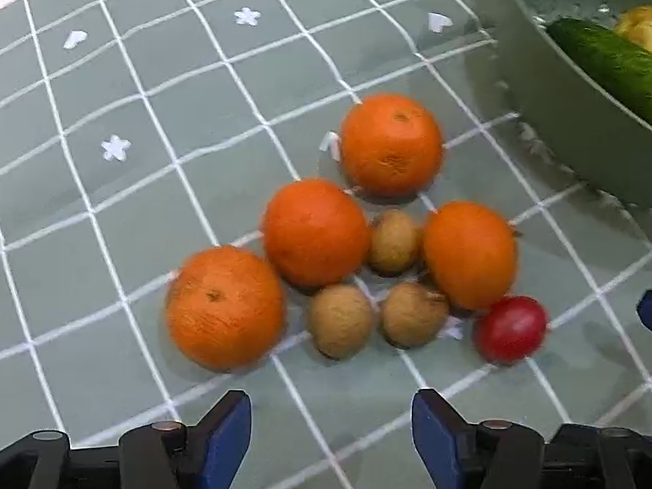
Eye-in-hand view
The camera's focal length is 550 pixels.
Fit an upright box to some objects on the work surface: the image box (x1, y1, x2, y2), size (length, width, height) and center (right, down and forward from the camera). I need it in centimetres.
orange fruit: [165, 246, 285, 371], [4.2, 4.1, 3.5], [-3.7, 2.7, 20.3] cm
orange fruit: [422, 201, 518, 311], [3.9, 3.4, 3.6], [5.5, 0.8, 21.4] cm
orange fruit: [261, 178, 371, 289], [3.9, 3.6, 3.6], [-0.5, 0.1, 21.5] cm
small brown fruit: [307, 284, 375, 360], [2.6, 2.3, 2.0], [0.6, 3.1, 21.1] cm
small brown fruit: [380, 282, 449, 348], [2.5, 2.1, 2.1], [3.5, 2.9, 21.3] cm
red radish: [473, 296, 548, 364], [2.8, 2.5, 1.8], [7.5, 3.6, 21.3] cm
small brown fruit: [368, 210, 421, 276], [2.4, 1.9, 2.0], [2.7, 0.1, 22.5] cm
orange fruit: [340, 94, 444, 197], [4.1, 3.6, 3.5], [2.7, -3.9, 23.4] cm

